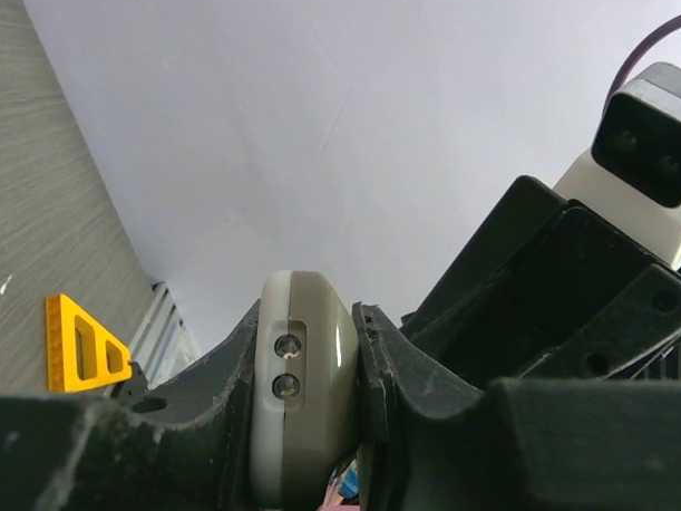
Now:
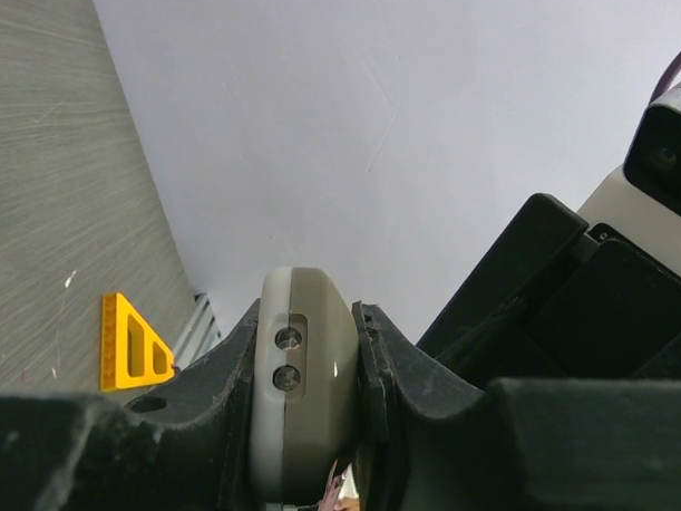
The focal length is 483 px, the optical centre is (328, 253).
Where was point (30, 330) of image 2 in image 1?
out of view
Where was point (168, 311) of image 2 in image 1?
[123, 305]
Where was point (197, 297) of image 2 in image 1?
[155, 286]
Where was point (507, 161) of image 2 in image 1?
[462, 132]
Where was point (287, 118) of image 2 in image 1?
[234, 97]
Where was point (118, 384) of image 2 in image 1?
[68, 388]
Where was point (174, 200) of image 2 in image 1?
[122, 188]
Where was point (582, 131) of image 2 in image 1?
[535, 98]
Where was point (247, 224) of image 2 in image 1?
[201, 209]
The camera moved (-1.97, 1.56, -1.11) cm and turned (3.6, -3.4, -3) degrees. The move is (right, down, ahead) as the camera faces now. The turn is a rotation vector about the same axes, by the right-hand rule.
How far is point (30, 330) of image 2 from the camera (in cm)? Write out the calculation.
In image 1: out of view, so can't triangulate
Depth by eye ≈ 36.3 cm
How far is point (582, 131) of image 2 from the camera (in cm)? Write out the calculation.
In image 1: (535, 98)
Lens distortion: small
With the camera's turn undone = (535, 98) rotated by (-3.6, 3.4, 3) degrees = (573, 139)
Disparity in x = 573 − 582 = -9 px, too small to triangulate
Depth by eye ≈ 73.2 cm
